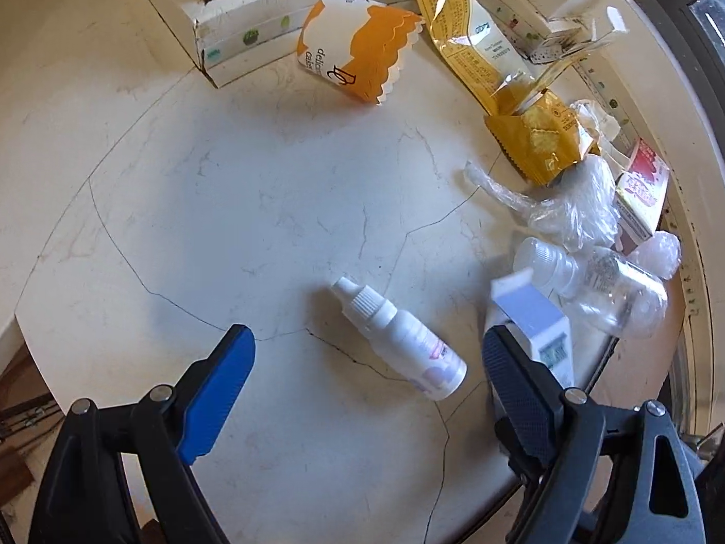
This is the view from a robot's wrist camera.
Tell me how far into the scene the small white dropper bottle at x=403, y=339 sits, measured from the camera. Report lengths in cm. Roughly is fine. Write numbers in words.
=> Thirteen centimetres.
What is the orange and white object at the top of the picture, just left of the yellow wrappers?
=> It is a paper cup or baking cup with a scalloped edge, lying on its side.
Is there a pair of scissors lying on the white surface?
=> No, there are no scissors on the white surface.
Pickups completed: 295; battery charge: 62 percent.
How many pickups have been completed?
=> 295 pickups have been completed.
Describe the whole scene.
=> A black gripper with blue pads reaches over a cracked white surface where a small white plastic bottle lies on its side. An orange and white paper cup is at the top, and yellow wrappers, crumpled clear plastic, a clear bottle and small boxes are gathered along the right side.
Quick one: is the small white dropper bottle at x=403, y=339 under 1 centimetre wide? (yes/no)
=> No.
